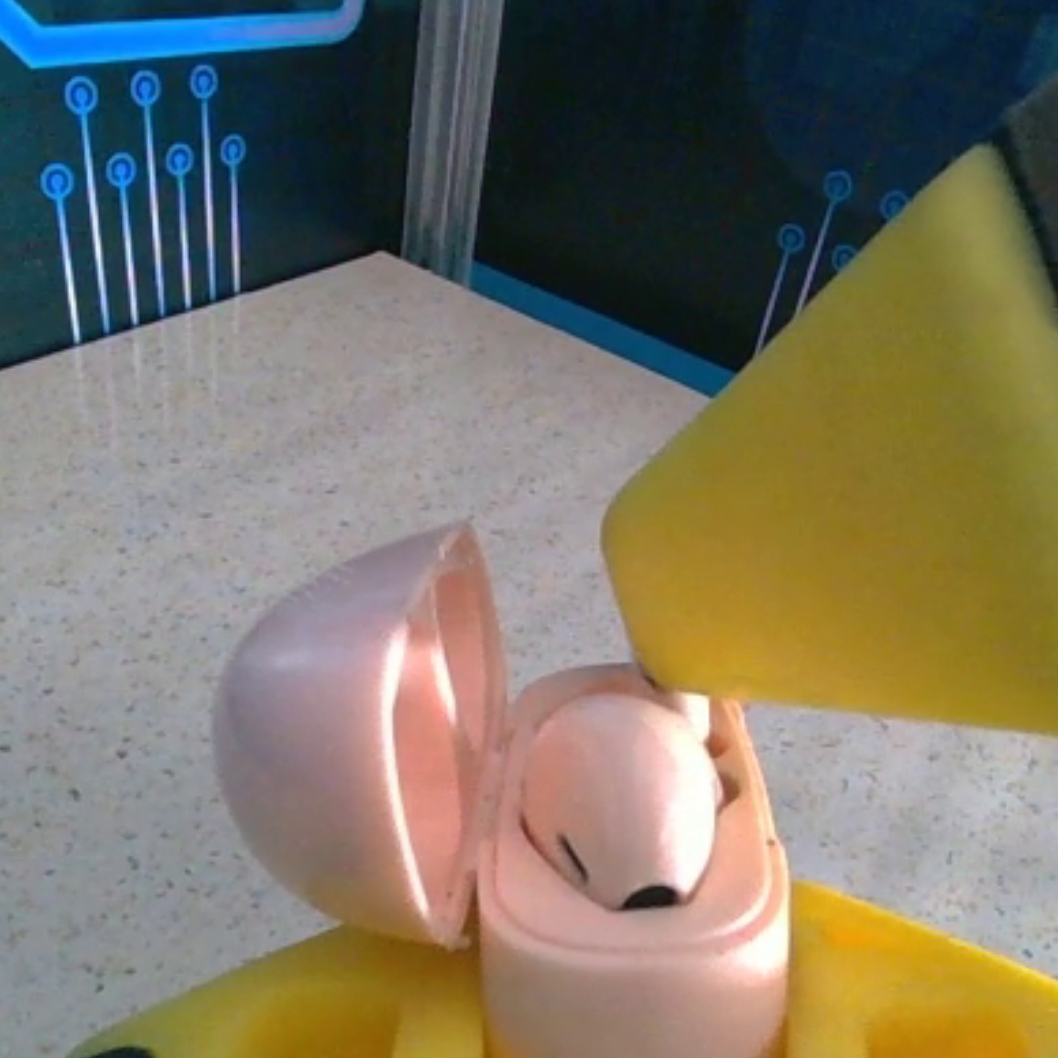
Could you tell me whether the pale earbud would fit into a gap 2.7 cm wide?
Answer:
yes
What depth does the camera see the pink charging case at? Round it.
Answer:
I'd say 6 cm.
